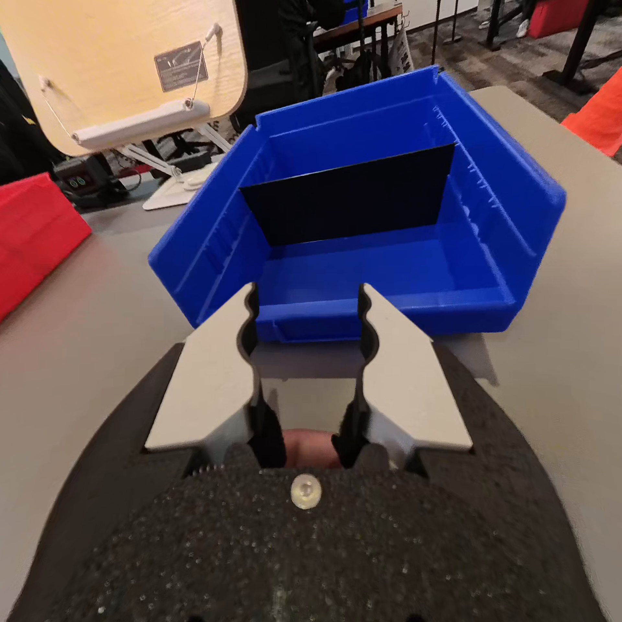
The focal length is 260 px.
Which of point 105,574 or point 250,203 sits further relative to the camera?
point 250,203

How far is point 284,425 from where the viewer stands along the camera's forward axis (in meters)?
0.178

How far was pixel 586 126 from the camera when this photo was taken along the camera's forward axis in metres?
1.265

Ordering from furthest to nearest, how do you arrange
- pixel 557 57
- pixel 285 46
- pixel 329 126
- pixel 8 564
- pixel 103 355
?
pixel 557 57 > pixel 285 46 > pixel 329 126 > pixel 103 355 > pixel 8 564

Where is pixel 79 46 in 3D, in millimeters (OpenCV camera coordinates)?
(-314, -360, 354)

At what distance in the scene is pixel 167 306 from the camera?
0.972 feet

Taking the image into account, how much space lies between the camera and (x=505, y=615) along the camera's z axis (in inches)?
1.44

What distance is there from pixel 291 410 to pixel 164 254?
0.135 m

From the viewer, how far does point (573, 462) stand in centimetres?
13.1

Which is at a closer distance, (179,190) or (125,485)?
(125,485)

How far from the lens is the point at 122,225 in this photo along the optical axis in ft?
1.584

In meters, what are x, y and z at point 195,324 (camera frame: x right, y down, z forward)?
(-0.084, 0.010, 0.190)

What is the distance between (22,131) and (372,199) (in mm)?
1533

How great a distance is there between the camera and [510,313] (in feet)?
0.459

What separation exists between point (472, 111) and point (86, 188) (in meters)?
0.721

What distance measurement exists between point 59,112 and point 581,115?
6.698 feet

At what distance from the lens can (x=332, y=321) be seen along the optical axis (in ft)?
0.544

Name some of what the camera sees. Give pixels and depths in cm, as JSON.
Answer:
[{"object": "blue bin", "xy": [208, 241], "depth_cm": 20.7}]
